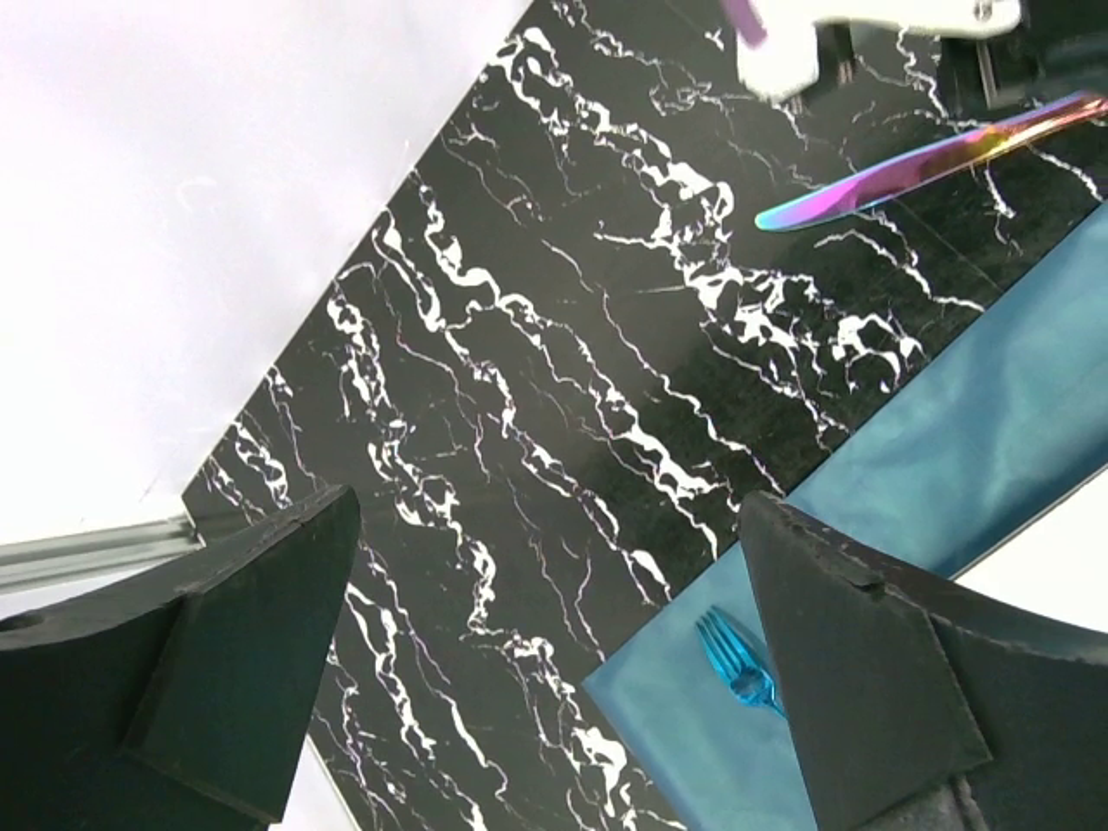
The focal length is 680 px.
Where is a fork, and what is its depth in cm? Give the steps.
Location: (740, 670)
Edge pixels: (701, 619), (771, 709)
Size in the image = √((771 − 701)² + (709 − 619)²) = 114 px
Physical size ≈ 6.3 cm
Depth = focal length × physical size / size in the image = 680 × 6.3 / 114 = 37.6 cm
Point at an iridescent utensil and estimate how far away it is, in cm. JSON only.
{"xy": [909, 172], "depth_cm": 35.5}
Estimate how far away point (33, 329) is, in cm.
41.6
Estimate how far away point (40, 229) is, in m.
0.372
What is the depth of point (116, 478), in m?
0.574
